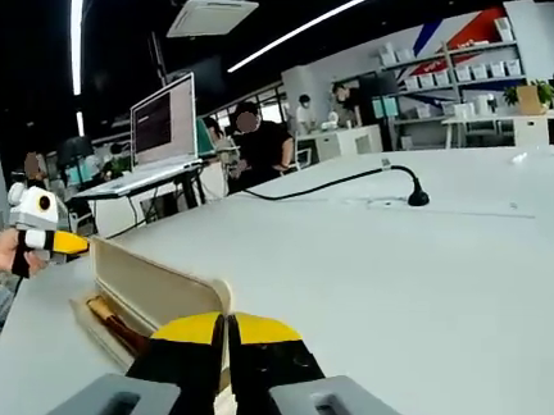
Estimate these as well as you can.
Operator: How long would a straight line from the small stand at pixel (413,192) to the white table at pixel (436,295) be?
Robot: Approximately 23.8 centimetres.
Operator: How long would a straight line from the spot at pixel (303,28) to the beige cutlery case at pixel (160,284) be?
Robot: Approximately 455.3 centimetres.
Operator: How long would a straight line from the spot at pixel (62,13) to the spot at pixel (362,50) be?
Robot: Approximately 501.4 centimetres.
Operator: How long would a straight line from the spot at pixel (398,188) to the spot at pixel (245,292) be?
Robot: Approximately 37.4 centimetres.
